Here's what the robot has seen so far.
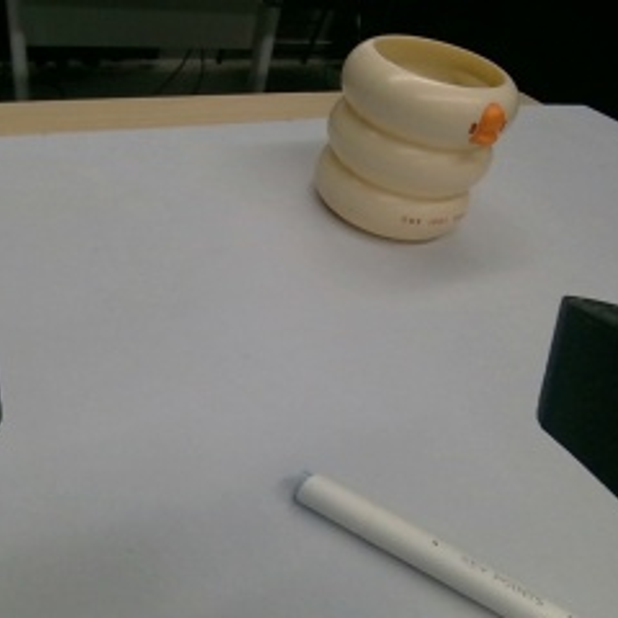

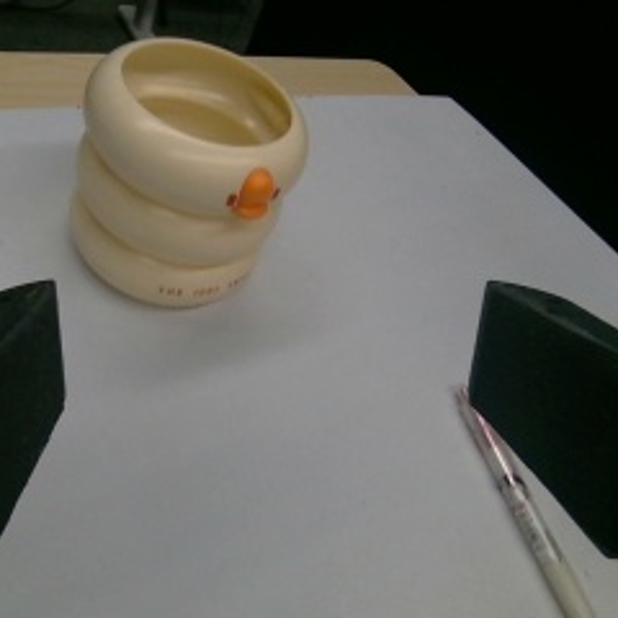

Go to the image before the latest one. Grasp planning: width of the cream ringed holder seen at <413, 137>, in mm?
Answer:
98 mm
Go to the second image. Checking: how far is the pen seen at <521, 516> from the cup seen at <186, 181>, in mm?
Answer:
229 mm
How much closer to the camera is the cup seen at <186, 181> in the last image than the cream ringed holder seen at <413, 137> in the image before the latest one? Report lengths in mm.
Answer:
86 mm
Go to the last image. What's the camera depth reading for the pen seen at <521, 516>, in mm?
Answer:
274 mm
